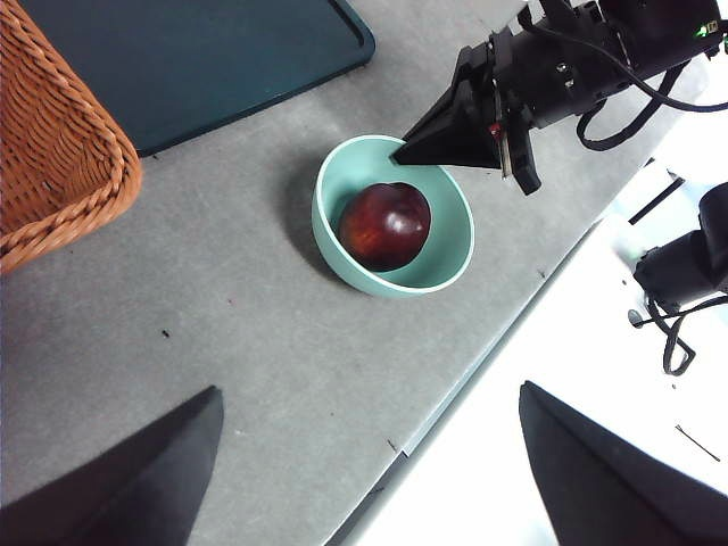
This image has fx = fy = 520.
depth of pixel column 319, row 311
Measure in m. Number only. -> 0.356
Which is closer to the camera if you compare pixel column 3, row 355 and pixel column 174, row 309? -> pixel column 3, row 355
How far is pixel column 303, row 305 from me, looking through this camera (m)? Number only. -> 0.352
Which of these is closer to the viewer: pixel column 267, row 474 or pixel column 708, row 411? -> pixel column 267, row 474
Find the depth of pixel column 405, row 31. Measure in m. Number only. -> 0.517
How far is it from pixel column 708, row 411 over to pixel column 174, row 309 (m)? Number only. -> 0.488
